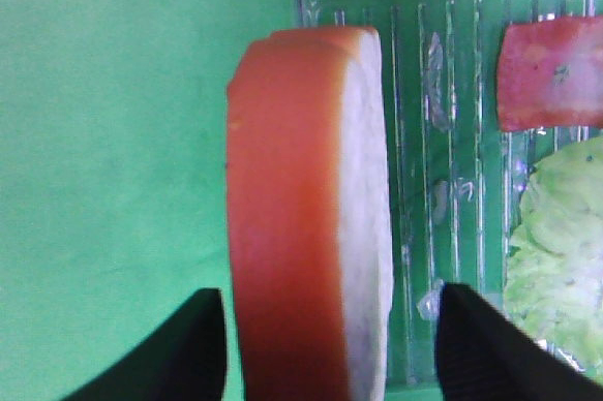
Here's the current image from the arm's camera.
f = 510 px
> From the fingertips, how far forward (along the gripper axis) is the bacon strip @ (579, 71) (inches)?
4.3 inches
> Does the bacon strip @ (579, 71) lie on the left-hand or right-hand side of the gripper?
right
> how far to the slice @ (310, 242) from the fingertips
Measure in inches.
1.9 inches
